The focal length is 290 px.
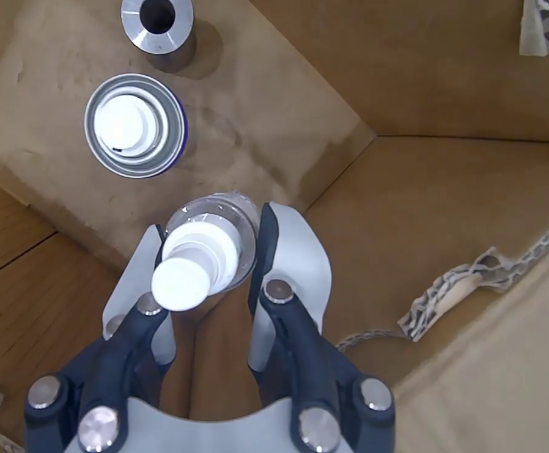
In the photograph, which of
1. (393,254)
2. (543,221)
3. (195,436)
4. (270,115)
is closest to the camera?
(195,436)

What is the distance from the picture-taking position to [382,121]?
0.21 metres

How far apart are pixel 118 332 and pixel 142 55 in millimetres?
192

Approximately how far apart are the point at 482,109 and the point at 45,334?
242 millimetres

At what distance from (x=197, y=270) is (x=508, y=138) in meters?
0.14

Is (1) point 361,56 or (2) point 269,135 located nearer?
(1) point 361,56

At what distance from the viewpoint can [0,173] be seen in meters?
0.19

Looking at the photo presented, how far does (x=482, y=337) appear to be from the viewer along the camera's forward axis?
0.356 feet

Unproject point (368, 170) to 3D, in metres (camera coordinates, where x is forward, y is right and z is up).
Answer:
(0.216, 0.064, 0.036)

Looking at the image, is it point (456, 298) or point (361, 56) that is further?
point (361, 56)

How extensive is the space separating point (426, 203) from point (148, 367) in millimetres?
140

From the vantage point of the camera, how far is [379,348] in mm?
126

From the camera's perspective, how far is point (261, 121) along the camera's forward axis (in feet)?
0.72

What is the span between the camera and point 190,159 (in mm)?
219

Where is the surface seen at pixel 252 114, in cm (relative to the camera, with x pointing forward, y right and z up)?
(21.7, -1.7, 8.1)

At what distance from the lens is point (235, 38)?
0.20m

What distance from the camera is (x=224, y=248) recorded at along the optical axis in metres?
0.09

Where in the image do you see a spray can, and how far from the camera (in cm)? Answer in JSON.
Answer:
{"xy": [132, 132], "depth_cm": 11.9}
